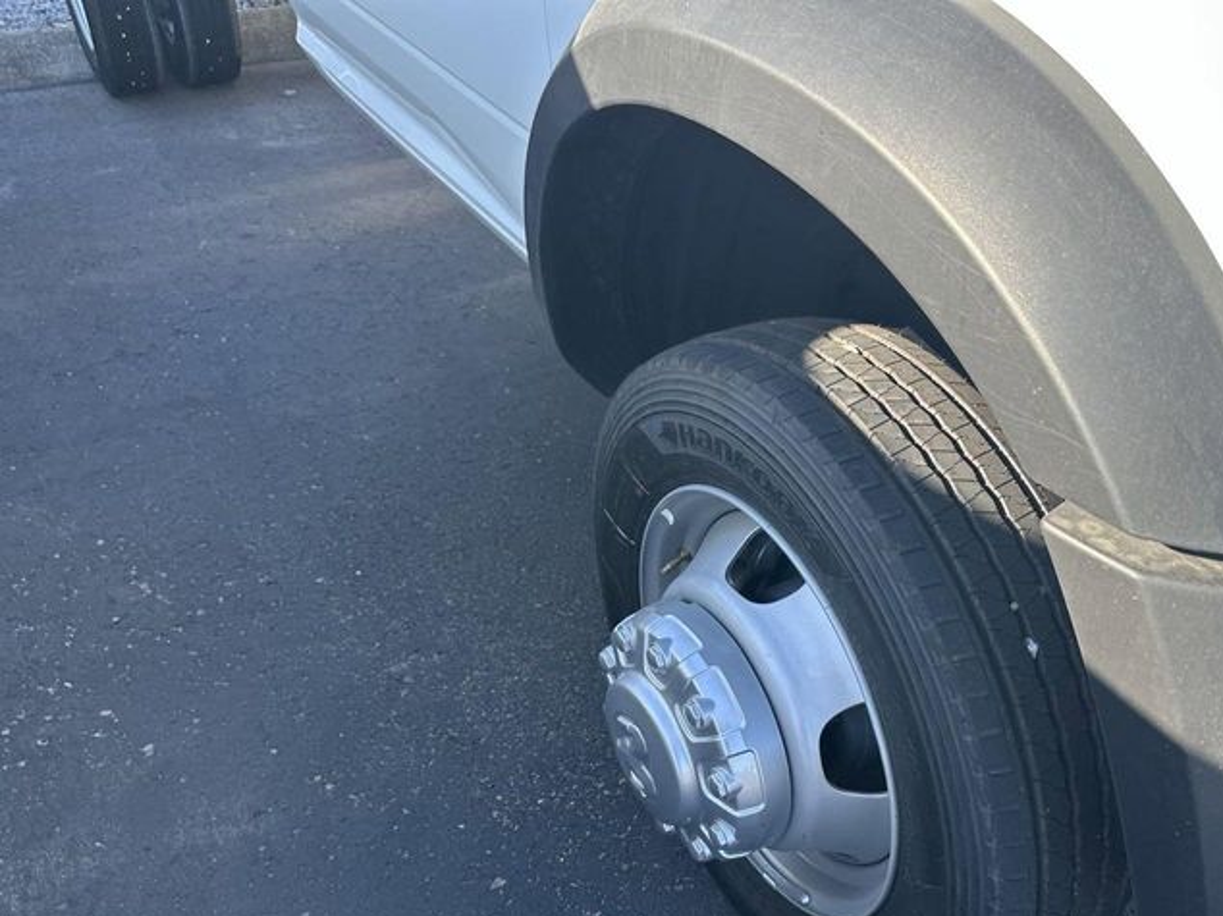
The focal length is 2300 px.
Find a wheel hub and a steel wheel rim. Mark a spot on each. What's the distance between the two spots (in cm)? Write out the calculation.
Wheel hub: pixel (695, 731), depth ≈ 230.1 cm
Steel wheel rim: pixel (789, 695), depth ≈ 224.3 cm
Difference in the image plane ≈ 10.2 cm
Depth difference = 230.1 - 224.3 = 5.8 cm
Distance = √(difference in the image plane² + depth difference²) = √(10.2² + 5.8²) = 11.7 cm
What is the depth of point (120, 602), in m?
3.009
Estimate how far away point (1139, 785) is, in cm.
196.7
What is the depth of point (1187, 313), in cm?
181.5
